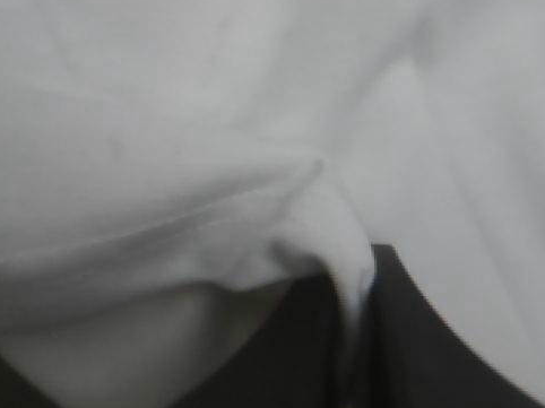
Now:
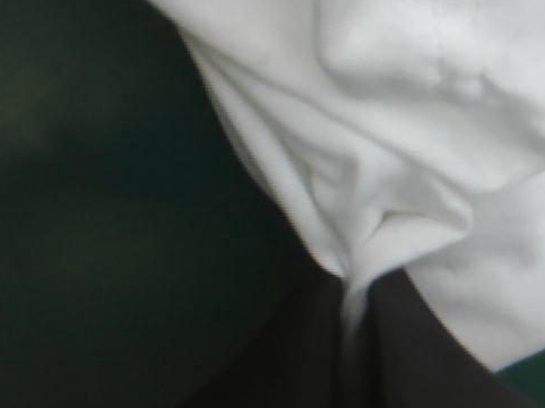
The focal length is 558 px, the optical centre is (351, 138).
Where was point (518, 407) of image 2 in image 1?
on the gripper
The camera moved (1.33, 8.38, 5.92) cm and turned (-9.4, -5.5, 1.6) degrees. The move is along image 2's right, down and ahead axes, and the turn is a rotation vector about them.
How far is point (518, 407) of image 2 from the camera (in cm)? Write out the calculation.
In image 1: it moves with the camera, so can't triangulate
Depth by eye ≈ 6.4 cm
